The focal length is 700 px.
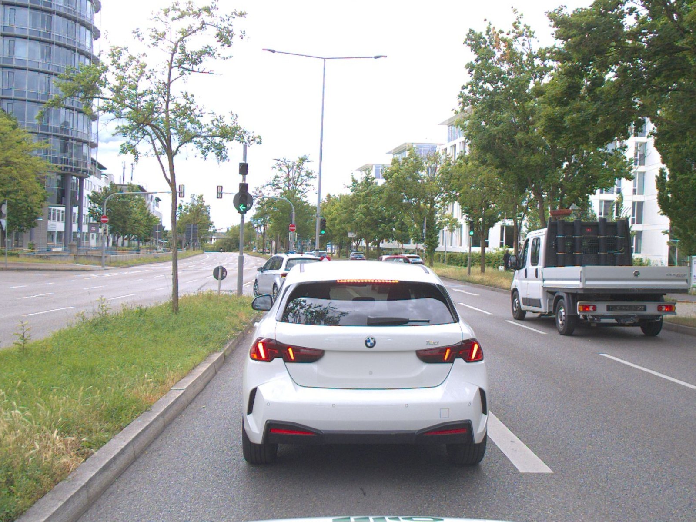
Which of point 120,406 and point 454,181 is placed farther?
point 454,181

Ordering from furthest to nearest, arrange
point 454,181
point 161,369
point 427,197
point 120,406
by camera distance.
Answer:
1. point 427,197
2. point 454,181
3. point 161,369
4. point 120,406

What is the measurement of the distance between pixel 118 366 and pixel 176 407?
1.70m

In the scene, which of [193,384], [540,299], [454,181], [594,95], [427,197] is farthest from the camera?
[427,197]

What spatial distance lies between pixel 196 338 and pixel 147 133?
493cm

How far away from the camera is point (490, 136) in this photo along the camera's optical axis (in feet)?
97.2

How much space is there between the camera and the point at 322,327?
4.69 m

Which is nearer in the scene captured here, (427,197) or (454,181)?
(454,181)

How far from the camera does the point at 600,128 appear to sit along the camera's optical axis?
18618mm

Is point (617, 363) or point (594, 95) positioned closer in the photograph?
point (617, 363)

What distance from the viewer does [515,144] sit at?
31819mm

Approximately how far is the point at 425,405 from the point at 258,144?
411 inches

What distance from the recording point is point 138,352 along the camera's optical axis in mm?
9259

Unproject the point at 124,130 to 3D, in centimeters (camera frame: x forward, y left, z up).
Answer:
(1458, 464, 258)

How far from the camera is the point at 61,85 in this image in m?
13.4

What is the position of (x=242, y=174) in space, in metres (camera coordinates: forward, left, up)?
(20.51, 3.09, 2.40)

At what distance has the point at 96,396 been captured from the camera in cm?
656

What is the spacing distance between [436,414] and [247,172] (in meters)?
16.7

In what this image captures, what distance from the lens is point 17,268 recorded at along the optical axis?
47.7m

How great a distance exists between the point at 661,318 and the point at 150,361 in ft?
30.5

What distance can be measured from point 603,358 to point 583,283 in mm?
2556

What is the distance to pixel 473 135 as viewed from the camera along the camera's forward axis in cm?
3024

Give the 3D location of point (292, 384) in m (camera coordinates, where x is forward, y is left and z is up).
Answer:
(4.63, 0.36, -0.77)
